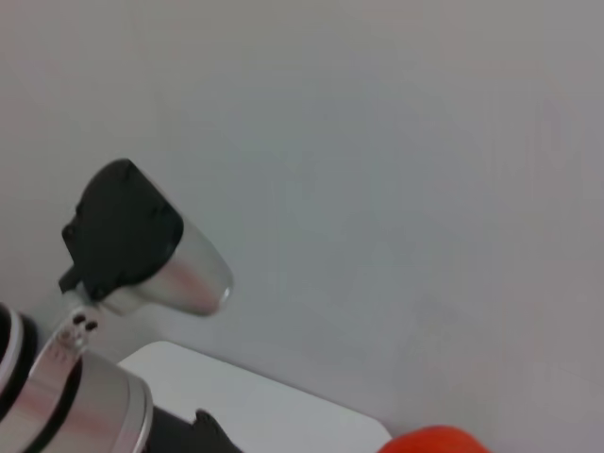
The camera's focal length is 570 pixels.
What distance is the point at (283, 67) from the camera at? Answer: 49.5 cm
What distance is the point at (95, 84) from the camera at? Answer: 65.8 cm
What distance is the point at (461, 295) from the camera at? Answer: 47.8 cm
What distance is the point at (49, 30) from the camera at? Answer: 66.9 cm
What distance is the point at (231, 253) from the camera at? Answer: 64.1 cm
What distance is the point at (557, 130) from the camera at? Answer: 37.8 cm
